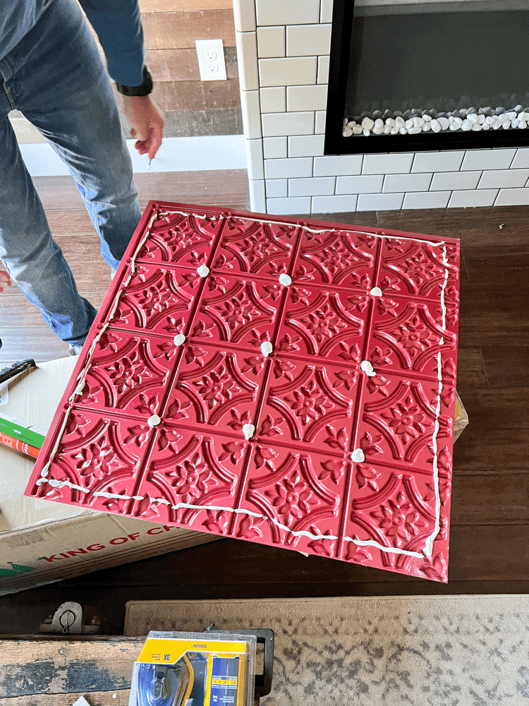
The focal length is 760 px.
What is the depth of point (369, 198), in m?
1.999
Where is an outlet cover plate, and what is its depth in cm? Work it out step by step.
Location: (211, 60)
Endpoints: (207, 39), (215, 80)
Size in the image = sqrt((215 - 207)^2 + (80 - 39)^2) = 42 px
Physical size: about 10.5 cm
Distance = focal length * physical size / size in the image = 760 * 10.5 / 42 = 190.0 cm
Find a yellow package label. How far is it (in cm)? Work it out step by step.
Location: (184, 646)
Endpoints: (140, 653), (245, 646)
Size in the image = sqrt((245 - 140)^2 + (653 - 646)^2) = 105 px
Physical size: about 16.8 cm
Distance = focal length * physical size / size in the image = 760 * 16.8 / 105 = 121.6 cm
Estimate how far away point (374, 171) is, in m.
1.912
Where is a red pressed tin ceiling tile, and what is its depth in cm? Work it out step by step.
Location: (269, 386)
Endpoints: (75, 372), (453, 400)
Size in the image = sqrt((453 - 75)^2 + (400 - 372)^2) = 379 px
Physical size: about 61.5 cm
Distance = focal length * physical size / size in the image = 760 * 61.5 / 379 = 123.3 cm
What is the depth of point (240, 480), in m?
1.161
